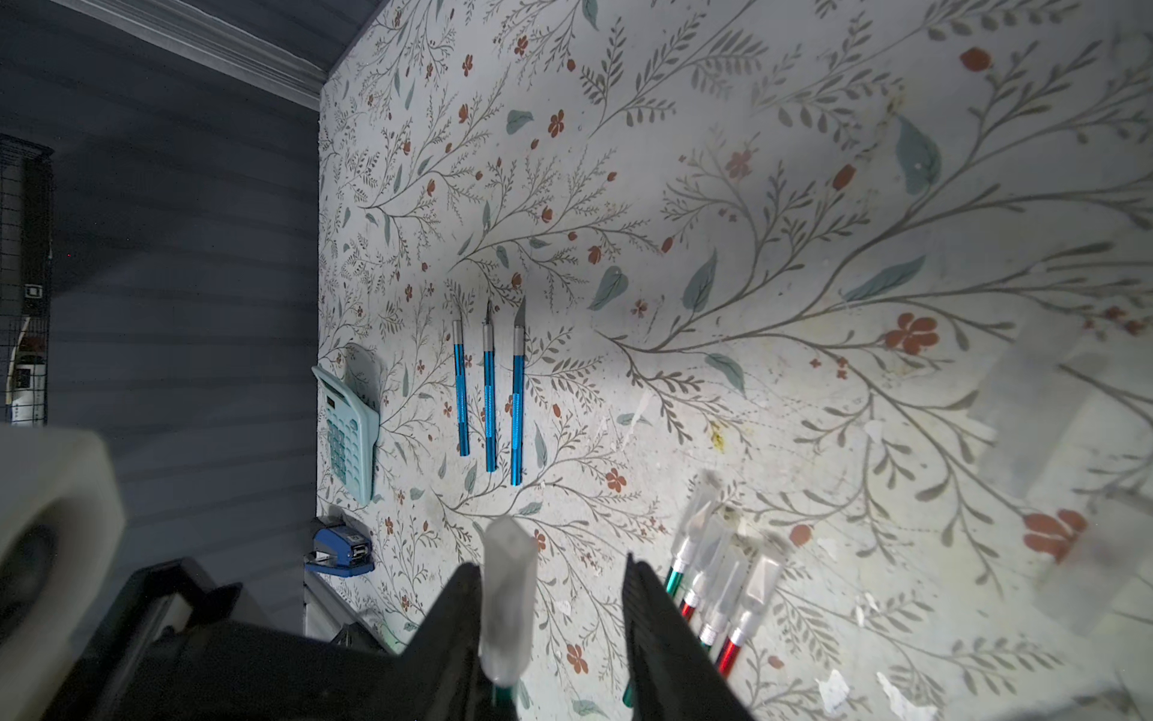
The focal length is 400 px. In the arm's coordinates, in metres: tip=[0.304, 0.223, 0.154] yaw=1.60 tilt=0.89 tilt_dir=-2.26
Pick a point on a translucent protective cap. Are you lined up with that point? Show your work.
Translucent protective cap: pixel (706, 497)
Spot straight below the gripper: (560, 584)
Gap right in the picture ≈ -0.022 m, ignoring height (the point only appears right of the landing spot because of the viewpoint)
Gap up in the picture ≈ -0.010 m, ignoring height (the point only appears above the landing spot because of the viewpoint)
Picture right, in the arm's axes = (cos(yaw), sin(yaw)) = (cos(1.60), sin(1.60)) = (-0.029, 1.000)
Picture up, in the arm's axes = (-sin(yaw), cos(yaw)) = (-1.000, -0.029)
Move = gap right × picture right + gap up × picture up = -0.022 × (-0.029, 1.000) + (-0.010) × (-1.000, -0.029) = (0.011, -0.022) m
Target = tip + move = (0.304, 0.223) + (0.011, -0.022) = (0.315, 0.201) m
Distance to move = √(0.011² + (-0.022)²) = 0.025 m
Lined up (within 0.02 m)? 0.025 ≥ 0.02, so no
